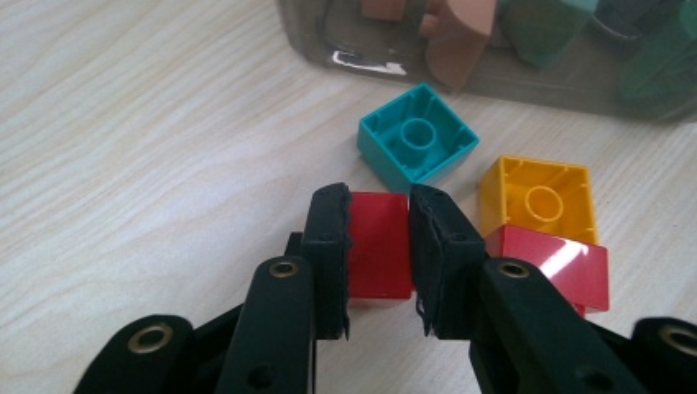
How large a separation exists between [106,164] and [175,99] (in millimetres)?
40

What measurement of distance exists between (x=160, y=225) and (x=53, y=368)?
0.056 metres

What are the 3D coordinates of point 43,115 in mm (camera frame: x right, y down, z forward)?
(-131, -35, 152)

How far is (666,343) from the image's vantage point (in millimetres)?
55

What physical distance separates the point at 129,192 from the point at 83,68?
7.1 centimetres

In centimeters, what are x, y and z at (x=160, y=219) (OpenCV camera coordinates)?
(-7.3, 0.8, 13.8)

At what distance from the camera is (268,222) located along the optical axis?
0.455ft

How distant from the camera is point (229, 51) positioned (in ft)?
0.554

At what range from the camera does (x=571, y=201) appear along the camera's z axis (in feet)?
0.418

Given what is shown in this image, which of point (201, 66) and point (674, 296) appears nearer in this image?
point (674, 296)

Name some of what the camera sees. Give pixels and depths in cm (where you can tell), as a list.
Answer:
- red block (380, 245)
- yellow block (538, 197): 12.7 cm
- teal block (416, 137): 13.8 cm

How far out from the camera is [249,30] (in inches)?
6.86

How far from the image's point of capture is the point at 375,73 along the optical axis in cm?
16.3

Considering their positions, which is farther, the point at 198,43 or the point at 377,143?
the point at 198,43

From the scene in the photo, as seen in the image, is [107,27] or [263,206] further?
[107,27]

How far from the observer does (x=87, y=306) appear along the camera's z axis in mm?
125

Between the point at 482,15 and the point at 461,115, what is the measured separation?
0.141 feet

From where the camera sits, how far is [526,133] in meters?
0.157
